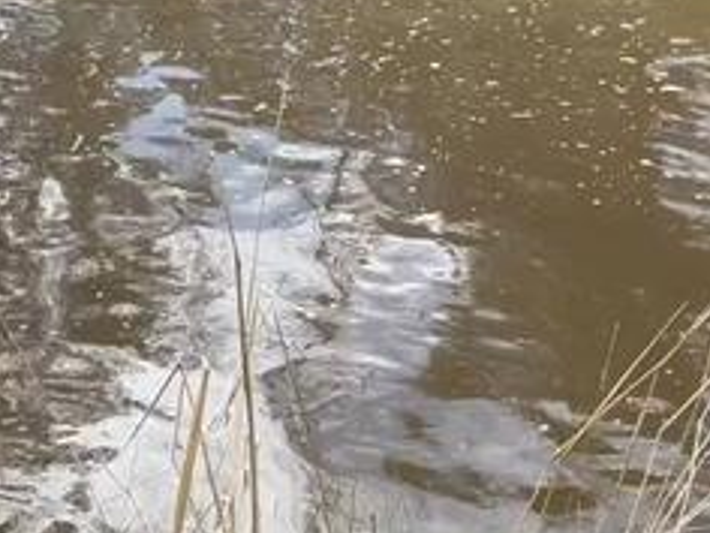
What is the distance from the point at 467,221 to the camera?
6.49 m

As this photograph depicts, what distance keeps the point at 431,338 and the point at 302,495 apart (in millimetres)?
1054

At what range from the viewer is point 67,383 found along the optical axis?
5.22 meters

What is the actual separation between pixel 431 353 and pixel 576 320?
519 mm

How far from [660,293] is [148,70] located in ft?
10.3

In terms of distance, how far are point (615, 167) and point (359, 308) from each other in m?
1.67

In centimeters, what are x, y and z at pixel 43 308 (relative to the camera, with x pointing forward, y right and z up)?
(570, -99, -13)

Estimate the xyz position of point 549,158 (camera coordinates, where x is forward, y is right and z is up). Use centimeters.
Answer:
(715, 75, 42)

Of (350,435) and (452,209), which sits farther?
(452,209)

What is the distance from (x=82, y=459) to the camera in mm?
4782

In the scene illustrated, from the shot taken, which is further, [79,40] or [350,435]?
[79,40]

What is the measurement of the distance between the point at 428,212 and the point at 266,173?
622 millimetres

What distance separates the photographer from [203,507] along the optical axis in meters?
4.24

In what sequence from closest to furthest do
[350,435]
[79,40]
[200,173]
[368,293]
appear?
1. [350,435]
2. [368,293]
3. [200,173]
4. [79,40]

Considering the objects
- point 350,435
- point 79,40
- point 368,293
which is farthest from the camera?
point 79,40

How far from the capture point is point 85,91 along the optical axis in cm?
787

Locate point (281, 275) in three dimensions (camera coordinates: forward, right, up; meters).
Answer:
(6.00, -0.24, -0.03)

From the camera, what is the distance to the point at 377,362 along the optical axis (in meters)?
5.39

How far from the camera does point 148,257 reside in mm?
6119

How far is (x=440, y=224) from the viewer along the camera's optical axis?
646cm

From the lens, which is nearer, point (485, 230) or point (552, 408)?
point (552, 408)

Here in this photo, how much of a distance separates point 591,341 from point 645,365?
0.21 meters

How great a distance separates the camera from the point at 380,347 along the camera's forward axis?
18.0 ft
